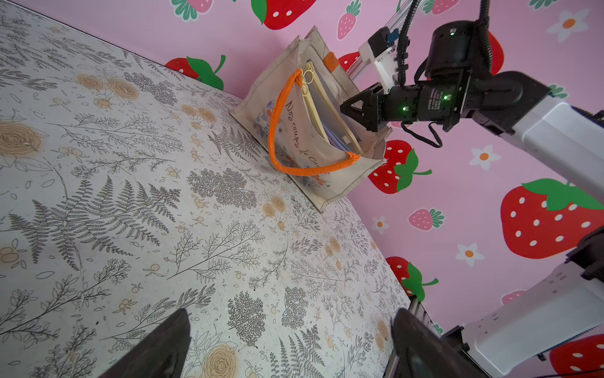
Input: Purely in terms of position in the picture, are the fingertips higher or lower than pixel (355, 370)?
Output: higher
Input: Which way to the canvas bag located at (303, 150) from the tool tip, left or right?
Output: right
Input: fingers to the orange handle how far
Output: 14.6 inches
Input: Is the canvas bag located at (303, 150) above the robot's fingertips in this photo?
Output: yes
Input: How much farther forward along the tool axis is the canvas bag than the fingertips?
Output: 14.7 inches
